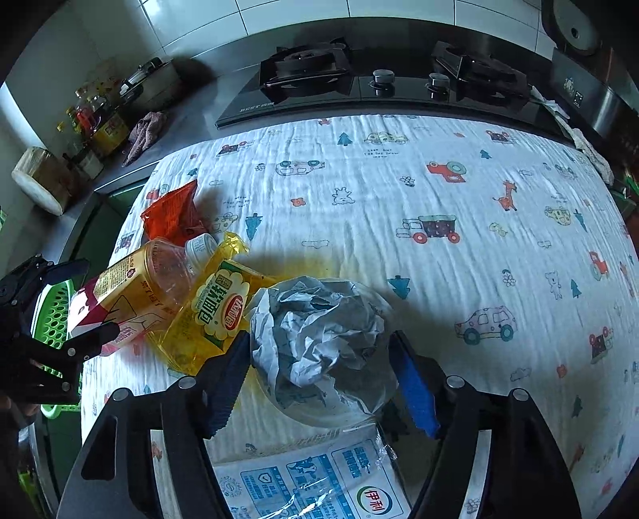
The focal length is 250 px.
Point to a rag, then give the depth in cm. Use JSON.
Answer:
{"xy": [144, 132], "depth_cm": 43.0}

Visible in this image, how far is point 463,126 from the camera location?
0.812ft

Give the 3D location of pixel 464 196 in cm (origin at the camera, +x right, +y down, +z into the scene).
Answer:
(13.8, -7.2, 19.7)

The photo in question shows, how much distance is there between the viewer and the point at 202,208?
251mm

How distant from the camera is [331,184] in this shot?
0.230 m

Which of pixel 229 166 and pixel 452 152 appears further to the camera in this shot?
pixel 229 166

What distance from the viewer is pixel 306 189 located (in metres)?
0.233

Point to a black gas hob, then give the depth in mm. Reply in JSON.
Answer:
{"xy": [380, 84], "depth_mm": 344}

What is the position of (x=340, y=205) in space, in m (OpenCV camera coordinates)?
(0.019, -0.059, 0.215)

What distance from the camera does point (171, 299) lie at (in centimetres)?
15.5

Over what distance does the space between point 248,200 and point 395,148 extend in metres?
0.171

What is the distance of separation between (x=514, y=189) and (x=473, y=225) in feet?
0.298

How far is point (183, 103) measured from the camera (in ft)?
1.768

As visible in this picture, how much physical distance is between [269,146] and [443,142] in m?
0.216

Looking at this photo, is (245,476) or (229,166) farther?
(229,166)

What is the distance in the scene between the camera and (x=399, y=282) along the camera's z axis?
0.173 meters

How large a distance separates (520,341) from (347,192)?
0.199 m

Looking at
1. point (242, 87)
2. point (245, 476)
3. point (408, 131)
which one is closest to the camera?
point (245, 476)

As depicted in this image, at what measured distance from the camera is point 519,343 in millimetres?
133
